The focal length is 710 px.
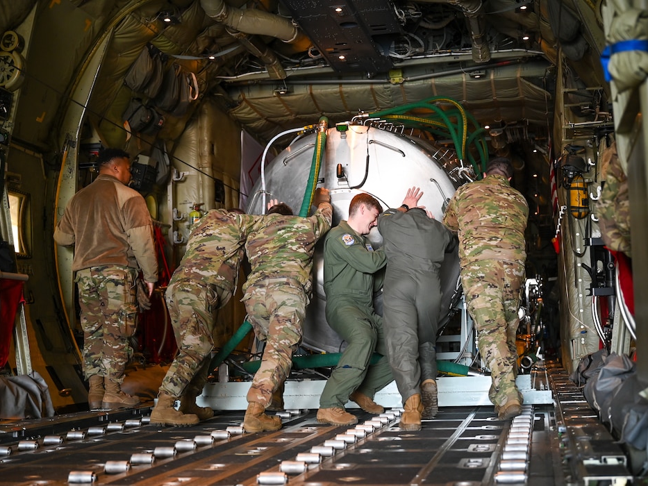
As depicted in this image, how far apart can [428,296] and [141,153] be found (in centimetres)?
371

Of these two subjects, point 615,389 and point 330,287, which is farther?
point 330,287

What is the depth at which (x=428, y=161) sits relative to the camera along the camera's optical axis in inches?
222

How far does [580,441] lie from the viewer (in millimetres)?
2749

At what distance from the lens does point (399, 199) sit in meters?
5.61

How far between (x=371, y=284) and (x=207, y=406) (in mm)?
1555

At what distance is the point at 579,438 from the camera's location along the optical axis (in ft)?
9.32

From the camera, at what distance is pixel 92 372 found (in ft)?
17.2

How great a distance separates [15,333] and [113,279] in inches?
29.7

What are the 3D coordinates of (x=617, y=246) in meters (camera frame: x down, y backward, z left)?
(0.02, -3.22, -1.34)

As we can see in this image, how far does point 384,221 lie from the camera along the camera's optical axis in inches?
197

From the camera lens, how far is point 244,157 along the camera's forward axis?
21.1 feet

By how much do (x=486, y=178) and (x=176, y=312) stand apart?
2399 millimetres

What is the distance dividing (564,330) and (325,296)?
9.63 feet

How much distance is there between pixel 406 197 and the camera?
5.51 metres

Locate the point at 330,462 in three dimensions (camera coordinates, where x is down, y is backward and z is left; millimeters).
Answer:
(938, -3021, -27)

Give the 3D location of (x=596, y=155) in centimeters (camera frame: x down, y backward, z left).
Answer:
(-69, -557, -216)

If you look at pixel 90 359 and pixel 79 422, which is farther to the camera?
pixel 90 359

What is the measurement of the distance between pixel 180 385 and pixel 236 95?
14.3 feet

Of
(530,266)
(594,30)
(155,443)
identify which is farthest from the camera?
(530,266)

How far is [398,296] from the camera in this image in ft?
15.5

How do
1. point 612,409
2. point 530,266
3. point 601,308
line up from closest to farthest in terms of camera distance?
point 612,409
point 601,308
point 530,266
